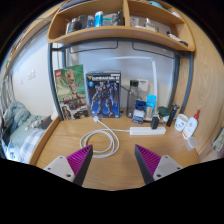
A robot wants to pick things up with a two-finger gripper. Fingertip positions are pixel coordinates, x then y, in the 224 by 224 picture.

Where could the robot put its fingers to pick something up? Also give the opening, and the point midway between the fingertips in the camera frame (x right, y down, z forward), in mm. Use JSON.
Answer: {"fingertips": [[150, 125], [160, 124]], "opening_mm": 70, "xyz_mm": [235, 71, 428]}

